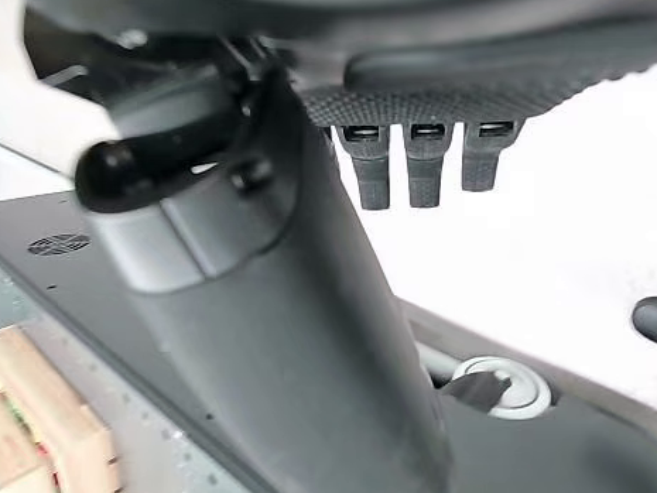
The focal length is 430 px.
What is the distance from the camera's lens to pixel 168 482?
0.59 metres

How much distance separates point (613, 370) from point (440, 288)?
0.910 feet

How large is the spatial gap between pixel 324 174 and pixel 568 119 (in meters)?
0.57

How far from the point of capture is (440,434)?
91 mm

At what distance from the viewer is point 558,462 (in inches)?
18.46

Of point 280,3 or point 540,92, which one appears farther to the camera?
point 540,92

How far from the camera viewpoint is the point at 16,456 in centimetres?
65.7

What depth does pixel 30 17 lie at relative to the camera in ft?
0.18

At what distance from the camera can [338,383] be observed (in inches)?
2.65

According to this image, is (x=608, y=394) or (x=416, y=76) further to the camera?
(x=608, y=394)

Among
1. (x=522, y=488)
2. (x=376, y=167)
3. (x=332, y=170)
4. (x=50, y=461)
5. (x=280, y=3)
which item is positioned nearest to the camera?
(x=280, y=3)

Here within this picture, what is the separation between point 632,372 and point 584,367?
0.06m

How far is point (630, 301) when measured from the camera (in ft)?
1.72

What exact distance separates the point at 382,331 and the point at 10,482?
0.77 metres

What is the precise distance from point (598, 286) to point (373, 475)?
0.59 m

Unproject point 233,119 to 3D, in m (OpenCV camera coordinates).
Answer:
(-0.012, -0.017, 0.058)

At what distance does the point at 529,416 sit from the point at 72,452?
0.66 metres

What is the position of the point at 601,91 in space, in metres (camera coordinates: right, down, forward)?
(0.332, -0.190, 0.491)

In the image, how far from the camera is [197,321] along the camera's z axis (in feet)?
0.20

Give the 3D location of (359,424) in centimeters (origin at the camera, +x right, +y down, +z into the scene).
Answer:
(0.5, 3.0, 7.1)

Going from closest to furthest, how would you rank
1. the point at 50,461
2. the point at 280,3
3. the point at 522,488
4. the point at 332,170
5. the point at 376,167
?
1. the point at 280,3
2. the point at 332,170
3. the point at 376,167
4. the point at 522,488
5. the point at 50,461

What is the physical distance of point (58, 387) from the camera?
2.552 feet

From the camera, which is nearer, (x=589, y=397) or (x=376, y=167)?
(x=376, y=167)
